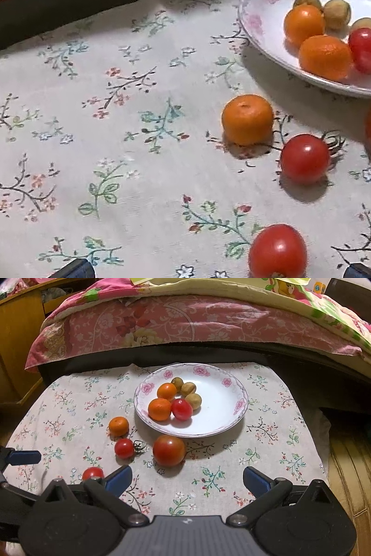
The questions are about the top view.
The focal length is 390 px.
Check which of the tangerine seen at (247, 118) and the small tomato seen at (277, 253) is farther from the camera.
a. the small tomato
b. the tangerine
b
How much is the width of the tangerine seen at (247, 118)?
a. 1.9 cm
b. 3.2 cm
b
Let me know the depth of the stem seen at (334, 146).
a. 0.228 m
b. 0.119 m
a
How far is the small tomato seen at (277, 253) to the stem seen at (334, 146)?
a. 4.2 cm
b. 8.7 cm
b
